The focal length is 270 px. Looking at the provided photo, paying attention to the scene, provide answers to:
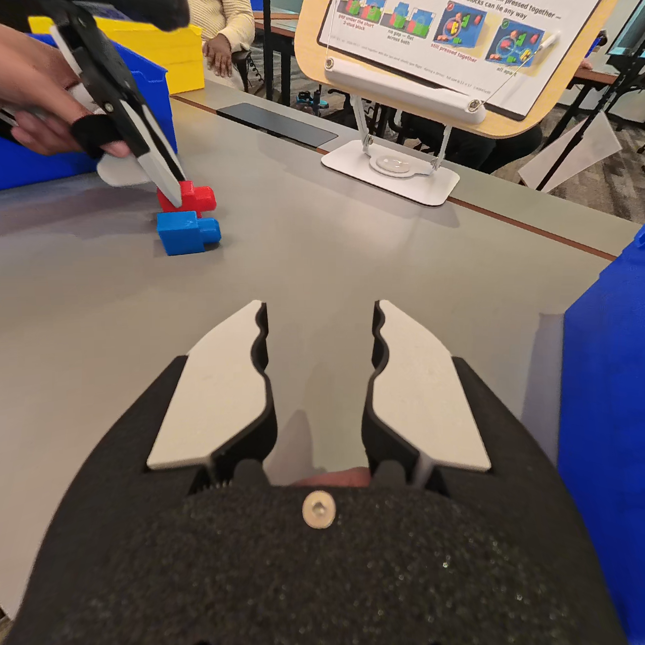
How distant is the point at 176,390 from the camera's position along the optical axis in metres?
0.078

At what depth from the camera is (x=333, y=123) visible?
61.7 centimetres

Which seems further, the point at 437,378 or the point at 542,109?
the point at 542,109

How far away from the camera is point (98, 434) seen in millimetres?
177

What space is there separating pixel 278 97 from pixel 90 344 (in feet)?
10.847

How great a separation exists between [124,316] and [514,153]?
1.880 meters

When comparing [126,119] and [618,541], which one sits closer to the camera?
[618,541]

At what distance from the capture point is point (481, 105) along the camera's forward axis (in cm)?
30.4

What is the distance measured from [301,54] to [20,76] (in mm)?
321

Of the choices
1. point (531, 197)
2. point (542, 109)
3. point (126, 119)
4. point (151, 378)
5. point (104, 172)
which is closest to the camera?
point (151, 378)

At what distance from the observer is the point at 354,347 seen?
0.801 ft

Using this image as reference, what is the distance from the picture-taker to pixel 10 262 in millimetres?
257

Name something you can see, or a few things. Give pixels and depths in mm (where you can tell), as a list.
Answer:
- seated person (226, 38): 1016 mm
- instruction card (436, 70): 323 mm
- blue block (184, 232): 273 mm
- yellow bin (178, 52): 568 mm
- red block (193, 199): 306 mm
- blue bin (153, 104)

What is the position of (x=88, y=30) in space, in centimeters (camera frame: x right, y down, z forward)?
(-19.0, -23.6, 21.9)

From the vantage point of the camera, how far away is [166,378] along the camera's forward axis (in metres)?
0.082

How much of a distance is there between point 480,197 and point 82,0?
526 millimetres

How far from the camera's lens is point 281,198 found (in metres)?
0.390

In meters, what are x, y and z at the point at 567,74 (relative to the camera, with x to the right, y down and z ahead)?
(0.260, -0.263, 0.287)
